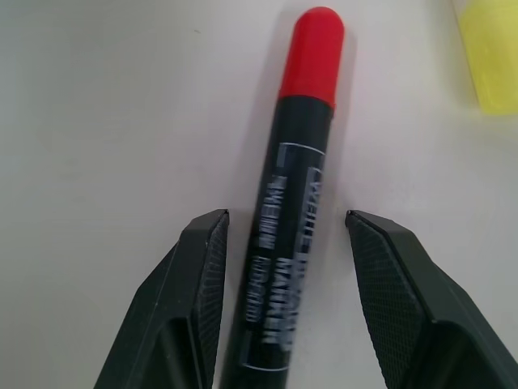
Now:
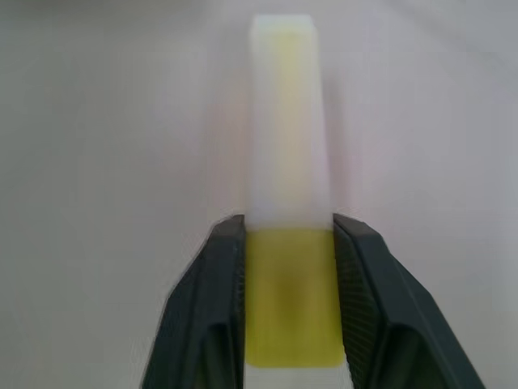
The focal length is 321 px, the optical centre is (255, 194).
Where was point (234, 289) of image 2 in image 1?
on the gripper
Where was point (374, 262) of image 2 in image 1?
on the gripper
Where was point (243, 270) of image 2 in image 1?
on the gripper
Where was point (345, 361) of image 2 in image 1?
on the gripper
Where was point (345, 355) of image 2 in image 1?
on the gripper
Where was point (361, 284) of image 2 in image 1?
on the gripper
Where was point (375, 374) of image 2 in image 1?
on the gripper
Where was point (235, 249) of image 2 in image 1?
on the gripper
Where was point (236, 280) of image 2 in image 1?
on the gripper
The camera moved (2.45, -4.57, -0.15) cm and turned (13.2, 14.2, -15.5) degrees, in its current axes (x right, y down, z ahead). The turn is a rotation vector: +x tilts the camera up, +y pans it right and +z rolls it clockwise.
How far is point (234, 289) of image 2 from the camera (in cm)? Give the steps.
Same point in image 1: it moves with the camera, so can't triangulate
Depth by eye ≈ 6.3 cm
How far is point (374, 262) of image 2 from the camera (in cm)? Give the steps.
Same point in image 1: it moves with the camera, so can't triangulate
Depth by eye ≈ 6.6 cm
